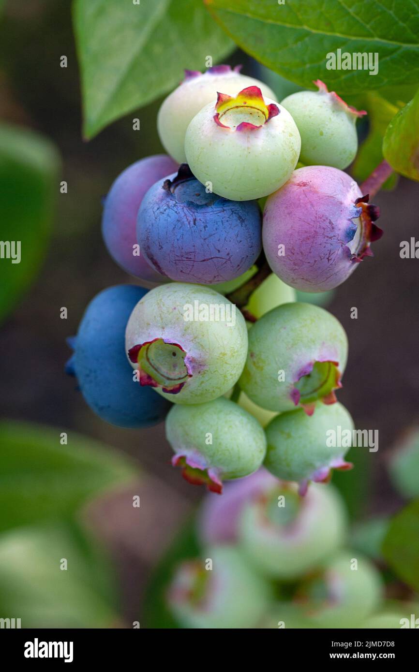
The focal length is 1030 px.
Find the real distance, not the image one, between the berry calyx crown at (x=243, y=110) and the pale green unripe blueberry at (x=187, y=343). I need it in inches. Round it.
It comes to 1 inch.

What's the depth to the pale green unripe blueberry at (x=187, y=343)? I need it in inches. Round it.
Estimated at 4 inches.

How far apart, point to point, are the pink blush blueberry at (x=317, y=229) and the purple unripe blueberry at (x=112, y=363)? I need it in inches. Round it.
roughly 1 inch

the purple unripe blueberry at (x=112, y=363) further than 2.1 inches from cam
Yes

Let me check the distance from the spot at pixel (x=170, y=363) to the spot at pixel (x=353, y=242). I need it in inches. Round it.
Roughly 1 inch in a straight line.

